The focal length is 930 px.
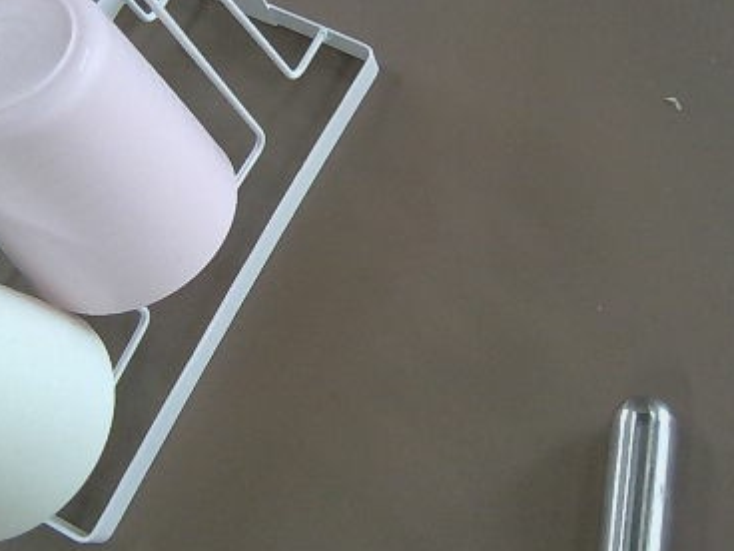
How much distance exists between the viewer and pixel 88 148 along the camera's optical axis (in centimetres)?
25.1

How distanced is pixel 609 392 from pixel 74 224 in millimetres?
202

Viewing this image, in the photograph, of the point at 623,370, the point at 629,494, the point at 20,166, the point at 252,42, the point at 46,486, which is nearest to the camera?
the point at 20,166

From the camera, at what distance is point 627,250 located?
36.4cm

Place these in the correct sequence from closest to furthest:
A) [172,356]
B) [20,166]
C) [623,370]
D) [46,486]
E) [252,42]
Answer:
[20,166] < [46,486] < [623,370] < [172,356] < [252,42]

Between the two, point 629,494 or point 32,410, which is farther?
point 629,494

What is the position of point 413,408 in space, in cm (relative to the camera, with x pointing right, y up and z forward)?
(1.8, -5.1, 36.2)

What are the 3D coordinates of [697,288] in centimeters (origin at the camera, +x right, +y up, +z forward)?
(12.9, -0.5, 35.5)

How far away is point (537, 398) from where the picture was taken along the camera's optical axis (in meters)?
0.354

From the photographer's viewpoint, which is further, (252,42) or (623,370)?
(252,42)

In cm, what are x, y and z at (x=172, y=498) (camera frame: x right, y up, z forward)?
(-7.4, -8.5, 37.0)

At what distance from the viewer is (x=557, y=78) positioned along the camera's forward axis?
1.283 ft

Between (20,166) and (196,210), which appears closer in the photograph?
(20,166)

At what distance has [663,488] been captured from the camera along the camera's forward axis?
32.7cm

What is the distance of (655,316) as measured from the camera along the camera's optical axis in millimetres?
355

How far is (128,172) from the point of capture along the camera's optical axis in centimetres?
26.3

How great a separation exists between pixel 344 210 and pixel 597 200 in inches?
4.15

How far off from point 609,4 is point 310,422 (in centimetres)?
22.0

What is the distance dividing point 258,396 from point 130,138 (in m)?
0.146

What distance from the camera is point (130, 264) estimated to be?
0.284 metres

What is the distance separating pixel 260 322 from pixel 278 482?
0.210 ft

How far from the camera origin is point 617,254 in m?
0.365

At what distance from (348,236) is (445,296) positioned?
0.049 metres
